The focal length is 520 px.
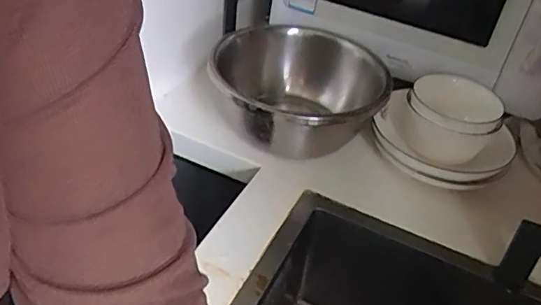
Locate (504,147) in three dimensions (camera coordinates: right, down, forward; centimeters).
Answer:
(32.1, -0.6, 71.8)

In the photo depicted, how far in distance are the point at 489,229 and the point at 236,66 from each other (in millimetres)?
401

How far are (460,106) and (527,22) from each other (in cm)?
16.0

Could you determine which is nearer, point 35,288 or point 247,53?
point 35,288

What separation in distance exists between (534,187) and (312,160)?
0.331m

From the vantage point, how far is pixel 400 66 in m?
0.810

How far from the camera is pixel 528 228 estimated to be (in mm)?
578

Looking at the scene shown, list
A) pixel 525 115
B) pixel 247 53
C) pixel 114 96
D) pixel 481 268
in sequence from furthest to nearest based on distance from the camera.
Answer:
pixel 525 115 > pixel 247 53 > pixel 481 268 > pixel 114 96

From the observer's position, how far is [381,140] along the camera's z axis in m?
0.741

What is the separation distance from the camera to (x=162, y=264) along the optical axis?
0.926ft

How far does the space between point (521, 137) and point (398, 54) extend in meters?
0.225

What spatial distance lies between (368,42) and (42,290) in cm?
63.4

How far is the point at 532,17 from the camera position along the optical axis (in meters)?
0.745

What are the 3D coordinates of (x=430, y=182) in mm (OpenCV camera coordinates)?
(220, 41, 722)

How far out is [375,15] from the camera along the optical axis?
77.6 cm

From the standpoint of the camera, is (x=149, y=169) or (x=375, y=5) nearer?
(x=149, y=169)

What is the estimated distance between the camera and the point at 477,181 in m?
0.705

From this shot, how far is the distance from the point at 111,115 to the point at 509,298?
528 millimetres

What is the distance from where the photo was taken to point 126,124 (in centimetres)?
26.4

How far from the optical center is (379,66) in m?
0.750

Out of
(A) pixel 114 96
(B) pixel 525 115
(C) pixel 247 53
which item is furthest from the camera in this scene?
(B) pixel 525 115

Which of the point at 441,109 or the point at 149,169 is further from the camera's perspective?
the point at 441,109

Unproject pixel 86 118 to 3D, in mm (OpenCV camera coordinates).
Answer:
(-88, -16, 250)
